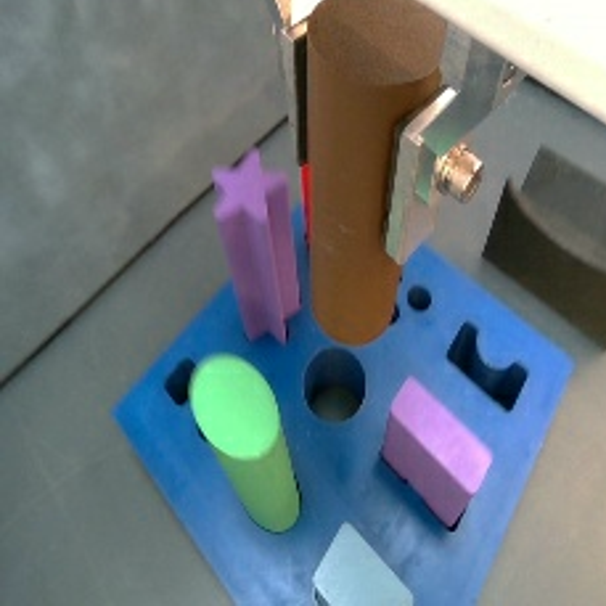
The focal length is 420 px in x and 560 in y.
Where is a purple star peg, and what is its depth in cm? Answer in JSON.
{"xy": [252, 242], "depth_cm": 23.9}
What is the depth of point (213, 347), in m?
0.301
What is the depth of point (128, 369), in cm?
34.8
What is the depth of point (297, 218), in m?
0.357
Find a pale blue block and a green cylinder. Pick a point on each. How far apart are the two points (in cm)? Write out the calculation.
Pale blue block: pixel (363, 575), depth ≈ 18.5 cm
Green cylinder: pixel (244, 437), depth ≈ 16.6 cm
Gap across the image ≈ 7.2 cm
Depth gap = 18.5 - 16.6 = 1.9 cm
Total distance = √(gap across the image² + depth gap²) = √(7.2² + 1.9²) = 7.4 cm
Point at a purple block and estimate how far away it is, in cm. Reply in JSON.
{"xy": [437, 448], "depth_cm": 21.3}
